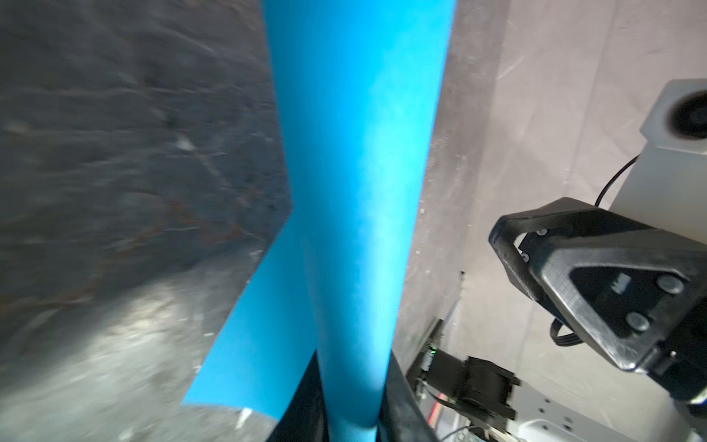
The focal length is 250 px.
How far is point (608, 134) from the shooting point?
51.4 cm

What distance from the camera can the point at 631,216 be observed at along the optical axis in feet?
0.511

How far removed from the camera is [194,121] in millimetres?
92

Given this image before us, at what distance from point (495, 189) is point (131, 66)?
28.46 inches

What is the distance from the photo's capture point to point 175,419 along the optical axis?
0.108 metres

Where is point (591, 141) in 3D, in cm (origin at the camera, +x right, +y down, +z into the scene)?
(51.3, -13.6, 53.0)

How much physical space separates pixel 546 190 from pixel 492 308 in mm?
331

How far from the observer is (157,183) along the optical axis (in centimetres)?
8.7

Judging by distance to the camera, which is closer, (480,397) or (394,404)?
(394,404)

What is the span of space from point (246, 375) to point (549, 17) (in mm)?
777

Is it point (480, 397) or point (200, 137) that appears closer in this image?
point (200, 137)

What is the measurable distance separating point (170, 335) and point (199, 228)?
0.042m

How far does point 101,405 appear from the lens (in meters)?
0.086

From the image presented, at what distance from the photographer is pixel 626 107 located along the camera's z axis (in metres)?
0.492

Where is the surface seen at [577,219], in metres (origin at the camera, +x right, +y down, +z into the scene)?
(0.139, 0.006, 0.152)

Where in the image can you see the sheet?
[355,192]

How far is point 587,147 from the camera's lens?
0.536 m

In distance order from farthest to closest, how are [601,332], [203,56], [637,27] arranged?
[637,27] > [601,332] > [203,56]
